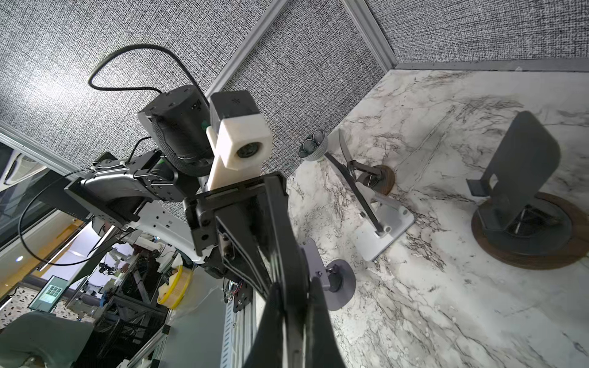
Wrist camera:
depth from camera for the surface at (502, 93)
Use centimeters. Somewhere near 36.1 centimeters.
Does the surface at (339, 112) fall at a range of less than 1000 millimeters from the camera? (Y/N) Y.
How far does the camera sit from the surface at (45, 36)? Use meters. 0.589 meters or so.
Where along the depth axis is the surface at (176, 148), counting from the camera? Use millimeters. Depth: 218 millimeters.
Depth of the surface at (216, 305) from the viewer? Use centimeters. 65.6 centimeters, roughly.
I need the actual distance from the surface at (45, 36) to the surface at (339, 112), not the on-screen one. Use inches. The distance is about 36.9 inches.
